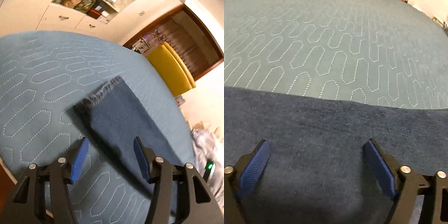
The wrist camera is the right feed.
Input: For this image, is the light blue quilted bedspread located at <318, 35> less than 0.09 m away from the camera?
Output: Nope
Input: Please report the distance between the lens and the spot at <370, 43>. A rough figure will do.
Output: 0.24 m
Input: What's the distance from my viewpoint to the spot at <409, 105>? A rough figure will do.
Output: 0.18 m
